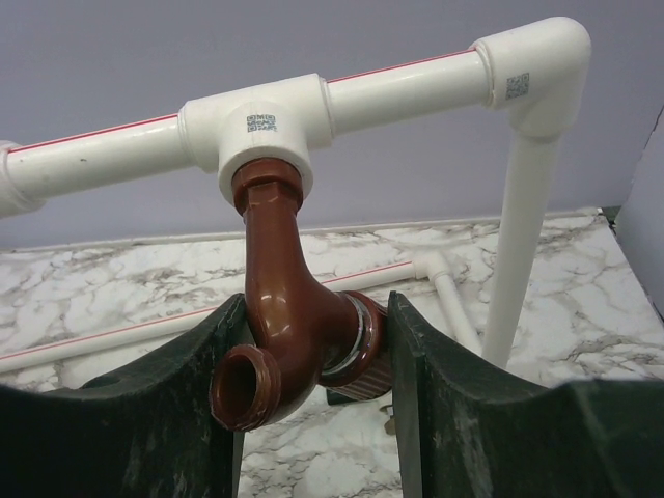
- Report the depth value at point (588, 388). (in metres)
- 0.033 metres
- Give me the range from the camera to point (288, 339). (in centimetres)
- 11.1 centimetres
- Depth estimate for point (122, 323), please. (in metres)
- 0.622 metres
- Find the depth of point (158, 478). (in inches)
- 2.7 inches
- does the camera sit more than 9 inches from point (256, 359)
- Nope
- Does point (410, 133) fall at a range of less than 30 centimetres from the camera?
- Nope
